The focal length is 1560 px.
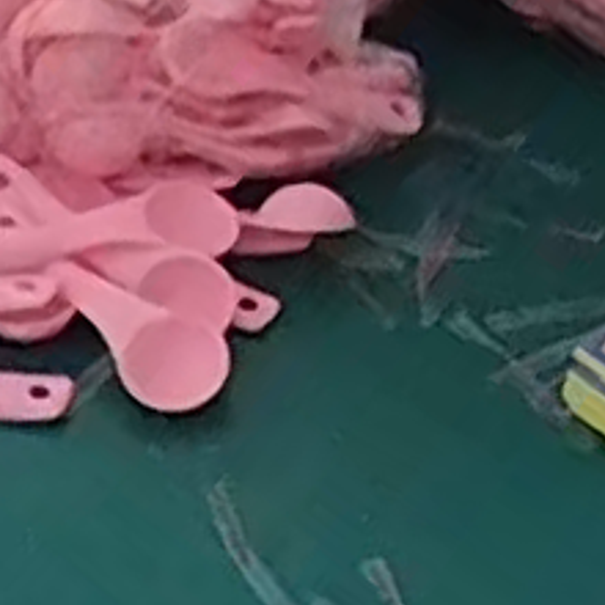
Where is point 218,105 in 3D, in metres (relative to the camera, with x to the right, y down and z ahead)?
(-0.032, -0.074, 0.590)

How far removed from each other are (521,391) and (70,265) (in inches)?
6.47

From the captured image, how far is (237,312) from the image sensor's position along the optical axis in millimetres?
571

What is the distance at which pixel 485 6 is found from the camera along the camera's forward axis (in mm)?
689

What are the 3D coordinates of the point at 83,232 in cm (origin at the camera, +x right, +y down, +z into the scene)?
(-8.0, -2.6, 57.3)

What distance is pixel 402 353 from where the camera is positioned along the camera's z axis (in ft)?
1.83

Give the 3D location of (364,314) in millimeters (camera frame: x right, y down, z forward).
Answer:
(23, 5, 570)

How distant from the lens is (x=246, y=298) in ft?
1.89

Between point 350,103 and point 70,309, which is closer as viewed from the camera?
point 70,309

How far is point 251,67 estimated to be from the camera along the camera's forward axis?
588mm

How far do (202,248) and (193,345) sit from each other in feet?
0.17

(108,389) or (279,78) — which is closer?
(108,389)

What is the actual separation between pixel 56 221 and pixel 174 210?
0.04m

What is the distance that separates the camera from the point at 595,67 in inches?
27.19

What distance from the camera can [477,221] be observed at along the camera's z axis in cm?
61.2

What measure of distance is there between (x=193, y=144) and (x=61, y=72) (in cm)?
5.6

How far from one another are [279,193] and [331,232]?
2.7cm

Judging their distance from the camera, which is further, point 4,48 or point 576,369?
point 4,48

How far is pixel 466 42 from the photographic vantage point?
705mm

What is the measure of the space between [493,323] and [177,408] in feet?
0.40

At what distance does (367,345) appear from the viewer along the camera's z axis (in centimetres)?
56.4
